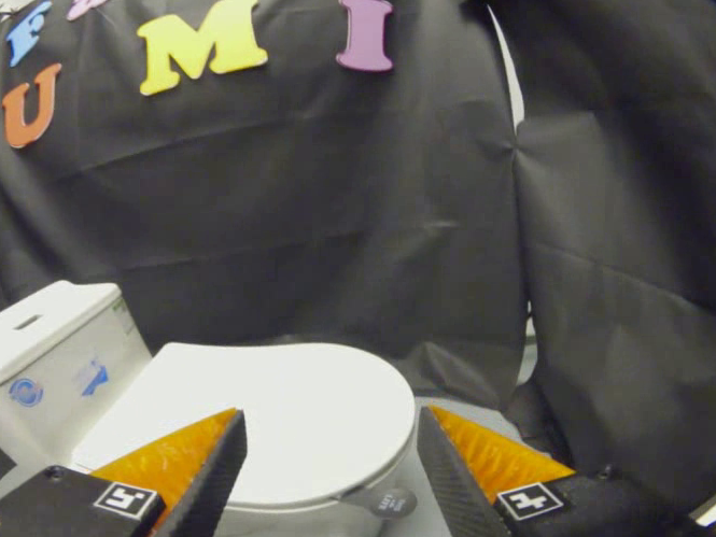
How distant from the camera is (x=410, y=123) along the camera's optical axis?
853 millimetres

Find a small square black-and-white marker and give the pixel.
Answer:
(125, 500)

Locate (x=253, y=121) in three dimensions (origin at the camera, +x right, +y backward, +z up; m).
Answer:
(-0.279, -0.839, 0.466)

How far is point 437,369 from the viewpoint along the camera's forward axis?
99.3cm

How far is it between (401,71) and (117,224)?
1006 mm

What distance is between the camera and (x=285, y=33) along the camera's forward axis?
0.743 metres

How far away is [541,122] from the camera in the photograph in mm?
622

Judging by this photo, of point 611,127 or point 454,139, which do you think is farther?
point 454,139

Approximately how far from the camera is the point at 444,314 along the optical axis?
97.8 cm

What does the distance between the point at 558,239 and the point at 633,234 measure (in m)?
0.192

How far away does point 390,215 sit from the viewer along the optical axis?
960mm

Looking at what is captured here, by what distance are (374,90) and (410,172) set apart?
0.938 feet

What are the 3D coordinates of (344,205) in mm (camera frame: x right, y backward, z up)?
(-38, -958, 204)

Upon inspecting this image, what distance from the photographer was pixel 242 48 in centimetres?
73.8

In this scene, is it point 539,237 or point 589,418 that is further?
point 539,237

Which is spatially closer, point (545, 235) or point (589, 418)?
point (589, 418)

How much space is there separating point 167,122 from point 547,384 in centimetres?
128.1

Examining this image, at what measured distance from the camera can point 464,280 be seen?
0.914m
